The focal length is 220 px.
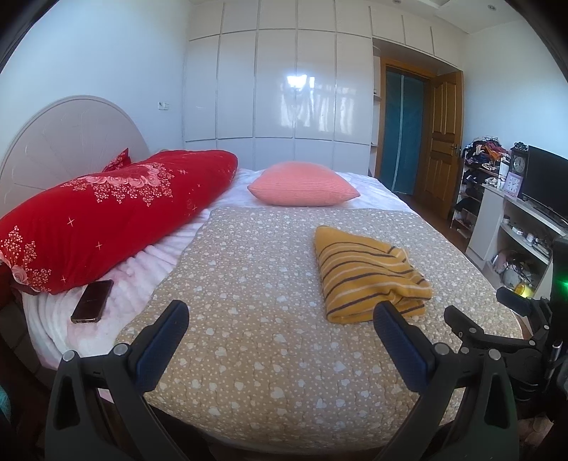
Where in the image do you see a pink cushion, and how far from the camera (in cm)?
(302, 184), 79.5 cm

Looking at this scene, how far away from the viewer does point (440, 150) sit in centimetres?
222.7

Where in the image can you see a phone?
(93, 301)

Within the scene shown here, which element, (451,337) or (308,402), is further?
(451,337)

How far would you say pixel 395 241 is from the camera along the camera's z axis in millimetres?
611

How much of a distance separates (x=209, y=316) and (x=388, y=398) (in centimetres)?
32.0

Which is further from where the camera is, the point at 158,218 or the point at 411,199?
the point at 411,199

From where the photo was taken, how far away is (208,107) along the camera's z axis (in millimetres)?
2016

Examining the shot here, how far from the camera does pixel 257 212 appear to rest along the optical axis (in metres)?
0.748

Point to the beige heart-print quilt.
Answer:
[249,284]

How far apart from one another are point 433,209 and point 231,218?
9.702ft

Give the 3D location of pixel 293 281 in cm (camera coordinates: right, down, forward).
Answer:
(2.6, 9.2, 45.3)

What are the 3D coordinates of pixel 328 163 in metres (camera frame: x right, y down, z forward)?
(0.513, -0.806, 2.226)

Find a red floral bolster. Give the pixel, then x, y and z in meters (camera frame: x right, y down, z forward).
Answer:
(107, 220), at (-0.409, -0.041, 0.391)

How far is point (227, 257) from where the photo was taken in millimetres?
529

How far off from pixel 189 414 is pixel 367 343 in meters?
0.286

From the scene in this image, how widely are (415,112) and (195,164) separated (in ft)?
11.443

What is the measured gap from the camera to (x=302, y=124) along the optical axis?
2081 mm

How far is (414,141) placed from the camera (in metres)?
2.783

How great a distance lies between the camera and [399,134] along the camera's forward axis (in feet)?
9.085

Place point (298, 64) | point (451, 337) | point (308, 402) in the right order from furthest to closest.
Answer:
point (298, 64) > point (451, 337) > point (308, 402)
